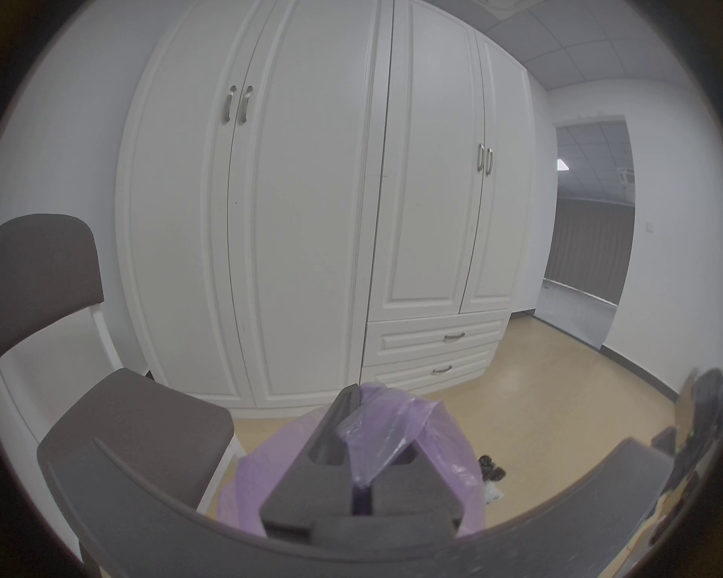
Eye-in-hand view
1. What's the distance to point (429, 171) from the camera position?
0.52 m
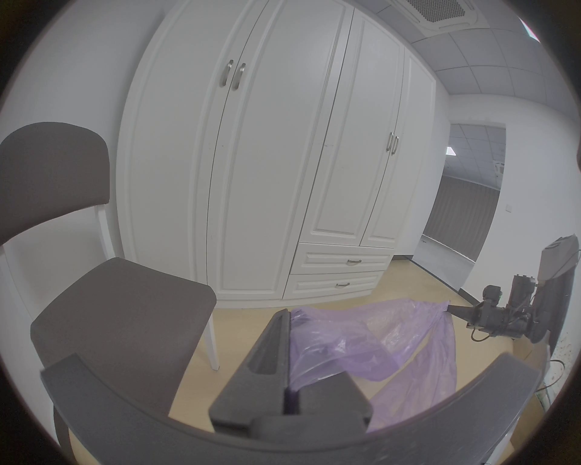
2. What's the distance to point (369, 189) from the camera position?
0.74 m
